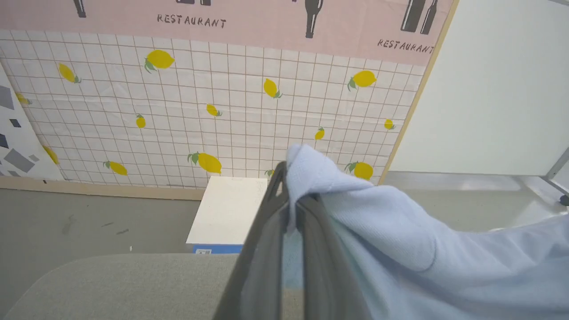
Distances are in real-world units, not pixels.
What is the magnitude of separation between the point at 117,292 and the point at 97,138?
0.64 meters

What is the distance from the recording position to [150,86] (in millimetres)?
646

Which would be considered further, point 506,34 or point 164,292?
point 506,34

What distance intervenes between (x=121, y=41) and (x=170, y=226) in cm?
62.1

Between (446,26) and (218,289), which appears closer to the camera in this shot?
(218,289)

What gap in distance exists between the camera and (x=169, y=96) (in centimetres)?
66.6

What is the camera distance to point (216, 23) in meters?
0.57

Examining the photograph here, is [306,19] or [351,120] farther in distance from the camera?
[351,120]

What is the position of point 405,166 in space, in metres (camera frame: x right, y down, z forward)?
(0.621, 0.072, 1.098)

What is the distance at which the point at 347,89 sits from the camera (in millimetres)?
683

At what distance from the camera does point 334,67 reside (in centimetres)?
64.6

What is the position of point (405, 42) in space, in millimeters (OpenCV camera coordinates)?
(352, -314, 617)

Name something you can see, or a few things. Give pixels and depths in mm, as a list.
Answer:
- white box [226,208]: 728 mm
- lemon-printed grid wall [222,111]: 703 mm
- grey floor [88,222]: 782 mm

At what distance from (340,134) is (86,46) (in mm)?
802

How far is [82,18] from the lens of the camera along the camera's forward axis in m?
0.53

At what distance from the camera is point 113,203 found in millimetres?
861

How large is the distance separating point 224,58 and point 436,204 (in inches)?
45.38

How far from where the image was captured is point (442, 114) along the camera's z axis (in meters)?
0.94
